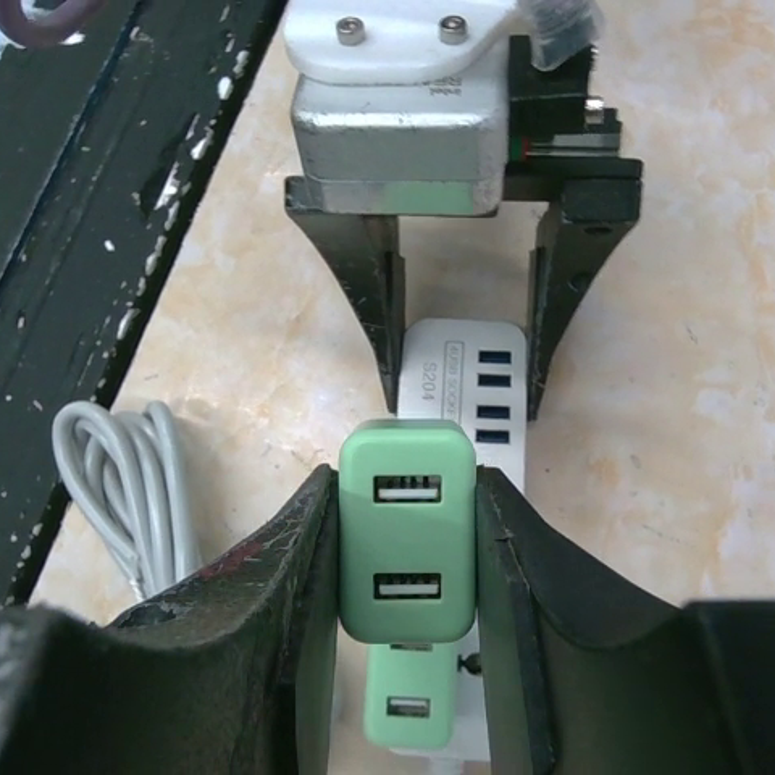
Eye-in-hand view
**Question:** I need the width of the green power strip seen at (x=407, y=459). Answer in a sentence.
**Answer:** The true width of the green power strip seen at (x=407, y=459) is 0.024 m.

**Question:** Let me know the length of the green power strip seen at (x=407, y=459). Answer in a sentence.
**Answer:** The longest visible dimension of the green power strip seen at (x=407, y=459) is 0.040 m.

